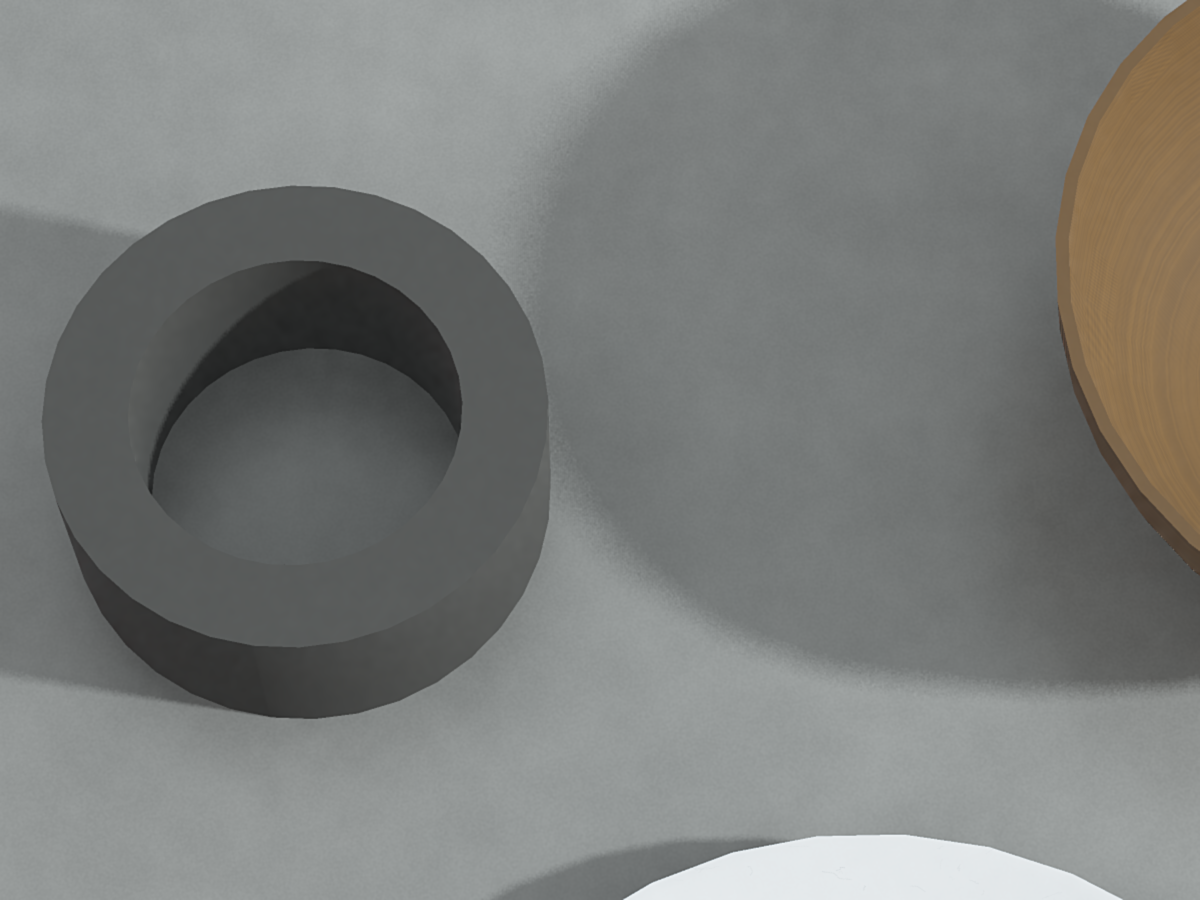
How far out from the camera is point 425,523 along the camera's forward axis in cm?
80.2

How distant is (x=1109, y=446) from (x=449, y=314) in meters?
0.154

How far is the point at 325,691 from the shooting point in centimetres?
81.9

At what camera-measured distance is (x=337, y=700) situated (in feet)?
2.707

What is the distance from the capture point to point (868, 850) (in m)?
0.804

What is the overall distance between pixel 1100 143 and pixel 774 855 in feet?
0.592

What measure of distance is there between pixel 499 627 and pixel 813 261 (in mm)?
123

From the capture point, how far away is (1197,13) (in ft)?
2.731

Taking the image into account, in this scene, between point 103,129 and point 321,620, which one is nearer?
point 321,620

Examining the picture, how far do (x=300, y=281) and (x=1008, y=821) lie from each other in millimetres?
207

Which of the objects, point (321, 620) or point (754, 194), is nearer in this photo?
point (321, 620)

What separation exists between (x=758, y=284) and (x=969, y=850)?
0.158m

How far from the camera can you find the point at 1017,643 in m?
0.842

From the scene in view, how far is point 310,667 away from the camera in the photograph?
0.803 metres

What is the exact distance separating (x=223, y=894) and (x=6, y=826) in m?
0.053

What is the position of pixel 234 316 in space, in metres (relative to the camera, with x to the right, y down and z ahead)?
(-0.086, -0.032, 0.846)

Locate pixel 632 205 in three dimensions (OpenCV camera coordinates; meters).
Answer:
(0.008, -0.061, 0.889)

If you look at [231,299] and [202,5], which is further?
[202,5]

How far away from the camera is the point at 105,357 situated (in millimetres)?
819

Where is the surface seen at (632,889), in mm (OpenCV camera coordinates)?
(7, 100, 818)

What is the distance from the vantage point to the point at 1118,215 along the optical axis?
846 millimetres
